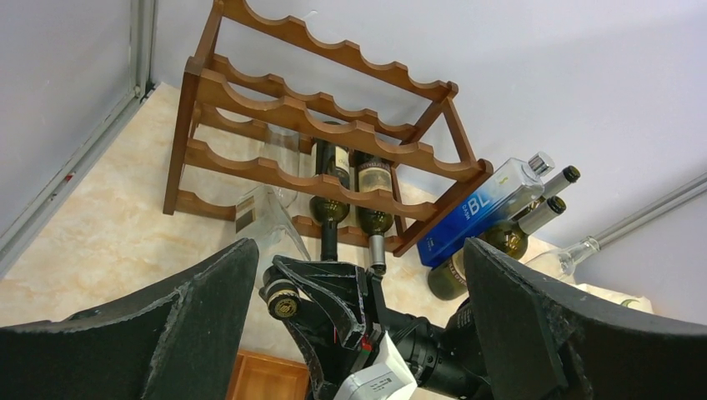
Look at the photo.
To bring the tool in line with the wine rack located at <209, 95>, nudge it left.
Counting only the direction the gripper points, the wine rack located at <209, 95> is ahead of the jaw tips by 26.7 centimetres.
